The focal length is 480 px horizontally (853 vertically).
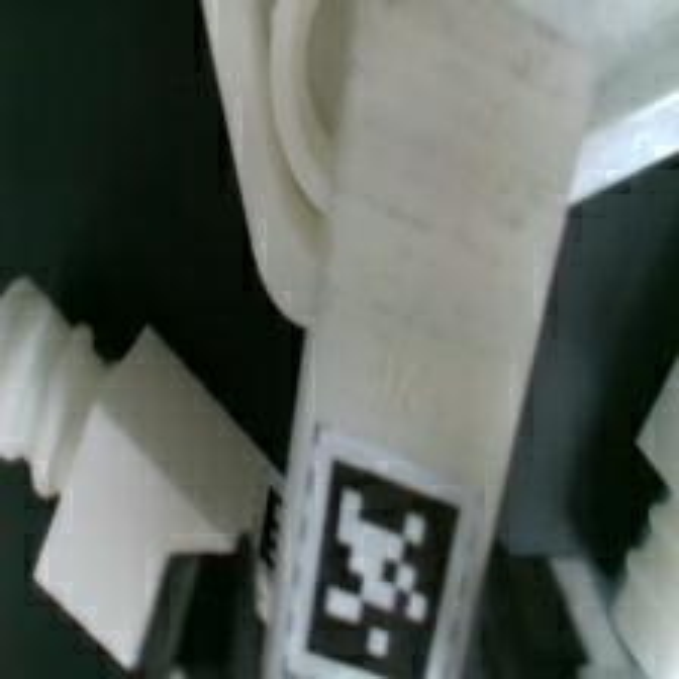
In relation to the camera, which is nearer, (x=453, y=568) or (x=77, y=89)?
(x=453, y=568)

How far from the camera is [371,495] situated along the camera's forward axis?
7.1 cm

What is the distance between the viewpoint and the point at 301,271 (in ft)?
0.31

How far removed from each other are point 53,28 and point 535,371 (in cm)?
13.4

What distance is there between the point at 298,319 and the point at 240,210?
38 millimetres

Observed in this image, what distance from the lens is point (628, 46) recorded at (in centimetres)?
11.4

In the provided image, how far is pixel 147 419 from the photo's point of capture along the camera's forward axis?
0.358 ft

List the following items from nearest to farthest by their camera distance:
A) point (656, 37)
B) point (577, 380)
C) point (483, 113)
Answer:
point (483, 113), point (656, 37), point (577, 380)

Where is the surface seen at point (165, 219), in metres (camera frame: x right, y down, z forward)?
(-0.047, -0.017, 0.125)

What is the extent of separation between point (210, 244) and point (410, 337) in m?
0.08

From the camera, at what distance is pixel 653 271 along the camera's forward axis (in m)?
0.13

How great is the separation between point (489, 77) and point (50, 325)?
0.10 meters

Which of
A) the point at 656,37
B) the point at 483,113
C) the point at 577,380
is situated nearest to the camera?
the point at 483,113

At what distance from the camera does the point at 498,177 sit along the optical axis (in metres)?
0.06

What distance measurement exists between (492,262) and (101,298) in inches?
4.18

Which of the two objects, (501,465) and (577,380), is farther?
(577,380)

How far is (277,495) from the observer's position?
0.13m

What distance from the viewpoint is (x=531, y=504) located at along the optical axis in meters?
0.14

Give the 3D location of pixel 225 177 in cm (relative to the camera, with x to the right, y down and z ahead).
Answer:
(-3.0, -2.3, 12.3)

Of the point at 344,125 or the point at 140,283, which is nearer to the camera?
the point at 344,125

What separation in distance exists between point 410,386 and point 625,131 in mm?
57

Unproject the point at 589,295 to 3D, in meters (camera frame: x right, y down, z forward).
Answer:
(0.067, -0.006, 0.131)

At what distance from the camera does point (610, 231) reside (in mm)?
127
